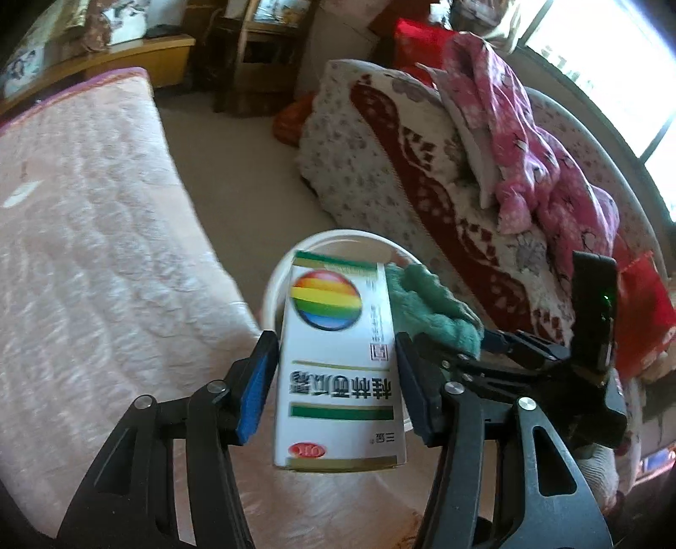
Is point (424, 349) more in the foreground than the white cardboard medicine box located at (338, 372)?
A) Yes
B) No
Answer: B) No
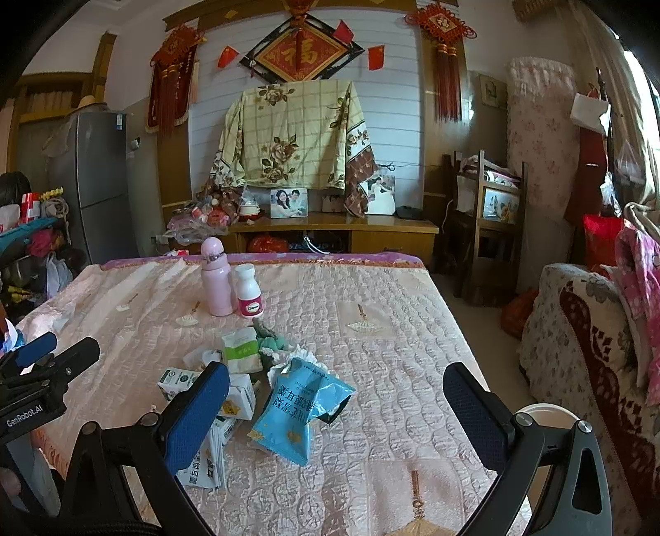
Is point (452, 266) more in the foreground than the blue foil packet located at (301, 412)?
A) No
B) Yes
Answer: A) No
